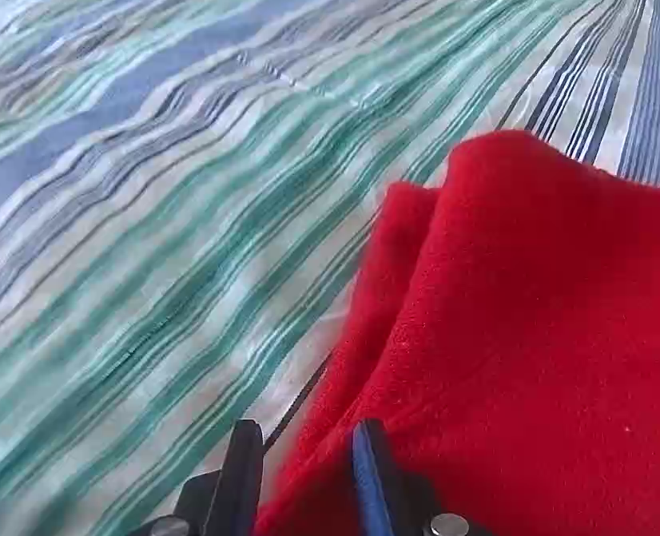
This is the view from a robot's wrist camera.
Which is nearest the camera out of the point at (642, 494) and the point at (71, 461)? the point at (642, 494)
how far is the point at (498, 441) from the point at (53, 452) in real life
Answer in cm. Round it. about 14 cm
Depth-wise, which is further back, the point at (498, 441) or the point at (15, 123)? the point at (15, 123)
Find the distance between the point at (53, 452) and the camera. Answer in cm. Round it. about 14 cm
